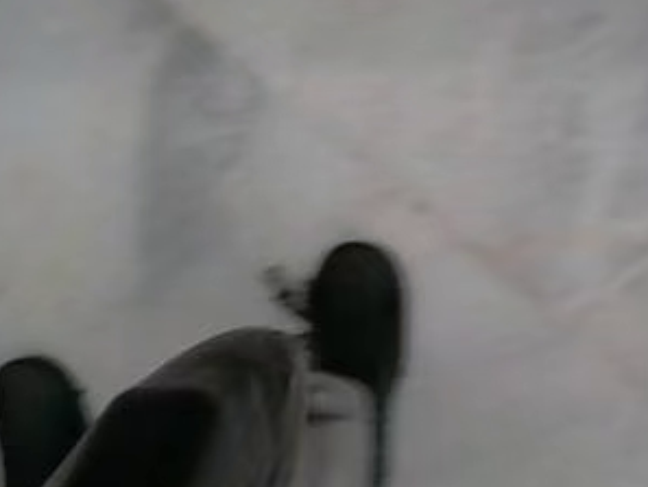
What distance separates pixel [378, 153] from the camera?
roughly 636 millimeters
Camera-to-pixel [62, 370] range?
roughly 679 millimeters
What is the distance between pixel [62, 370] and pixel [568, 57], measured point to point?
roughly 428 millimeters
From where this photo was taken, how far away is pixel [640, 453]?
roughly 611 millimeters
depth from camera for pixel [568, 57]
roughly 611 millimeters
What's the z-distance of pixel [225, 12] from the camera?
roughly 651 millimeters
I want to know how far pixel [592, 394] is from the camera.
roughly 615 millimeters
